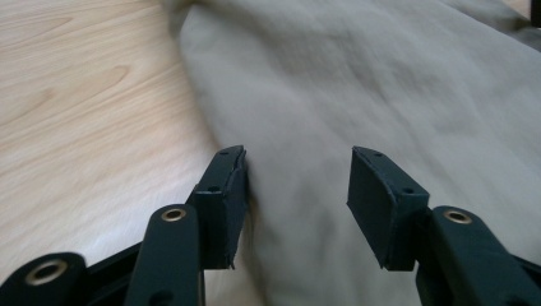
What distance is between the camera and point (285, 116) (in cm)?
13.9

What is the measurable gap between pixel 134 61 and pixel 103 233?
0.342ft

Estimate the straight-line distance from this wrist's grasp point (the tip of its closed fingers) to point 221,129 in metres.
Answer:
0.041

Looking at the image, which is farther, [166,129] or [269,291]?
[166,129]

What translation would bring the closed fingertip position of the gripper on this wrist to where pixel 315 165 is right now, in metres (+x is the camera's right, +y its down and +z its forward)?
(0.010, -0.001, 0.008)

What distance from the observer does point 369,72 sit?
165 mm

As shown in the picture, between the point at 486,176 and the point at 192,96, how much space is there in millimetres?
153

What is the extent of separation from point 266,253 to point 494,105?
166 millimetres

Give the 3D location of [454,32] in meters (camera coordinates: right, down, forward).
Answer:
(0.128, -0.083, 0.189)

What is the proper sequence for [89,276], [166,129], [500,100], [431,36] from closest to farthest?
1. [89,276]
2. [166,129]
3. [500,100]
4. [431,36]

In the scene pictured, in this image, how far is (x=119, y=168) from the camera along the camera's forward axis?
13.2 centimetres

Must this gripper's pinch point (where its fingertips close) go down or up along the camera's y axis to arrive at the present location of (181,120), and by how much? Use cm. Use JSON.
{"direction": "up", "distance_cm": 2.4}

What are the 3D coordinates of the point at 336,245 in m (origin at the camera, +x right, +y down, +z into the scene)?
(0.023, 0.032, 0.096)

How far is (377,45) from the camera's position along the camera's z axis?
173mm

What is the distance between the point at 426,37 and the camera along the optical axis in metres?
0.185

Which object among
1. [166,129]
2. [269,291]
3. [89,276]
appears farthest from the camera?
[166,129]

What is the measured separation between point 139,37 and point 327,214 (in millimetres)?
163

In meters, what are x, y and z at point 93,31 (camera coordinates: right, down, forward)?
(-0.115, -0.080, 0.179)

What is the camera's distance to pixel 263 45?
6.66 inches

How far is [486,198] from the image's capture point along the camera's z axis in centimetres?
11.7

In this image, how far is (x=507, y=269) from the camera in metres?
0.051

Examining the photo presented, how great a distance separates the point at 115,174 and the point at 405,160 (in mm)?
138

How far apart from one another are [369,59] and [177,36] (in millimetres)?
122

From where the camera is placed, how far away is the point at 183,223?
65mm

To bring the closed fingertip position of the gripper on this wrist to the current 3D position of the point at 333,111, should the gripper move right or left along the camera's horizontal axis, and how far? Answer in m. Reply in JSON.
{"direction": "right", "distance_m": 0.024}

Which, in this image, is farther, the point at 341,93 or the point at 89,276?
the point at 341,93

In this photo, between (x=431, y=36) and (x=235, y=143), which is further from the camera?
(x=431, y=36)
